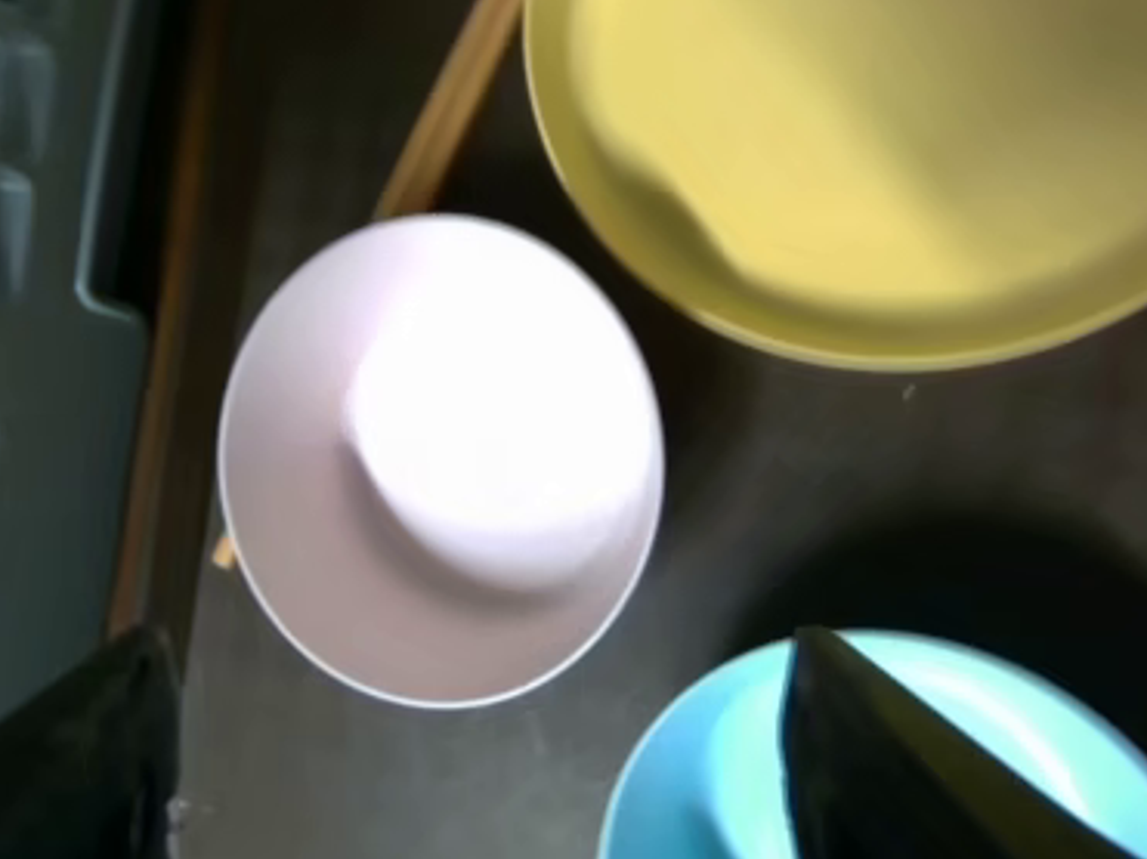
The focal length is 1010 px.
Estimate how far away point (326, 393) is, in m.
0.290
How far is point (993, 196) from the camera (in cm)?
24.2
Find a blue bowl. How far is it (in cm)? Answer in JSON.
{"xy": [718, 801], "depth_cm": 25.3}
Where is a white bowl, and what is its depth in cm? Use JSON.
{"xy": [437, 465], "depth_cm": 29.3}
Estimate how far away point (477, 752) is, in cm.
28.5
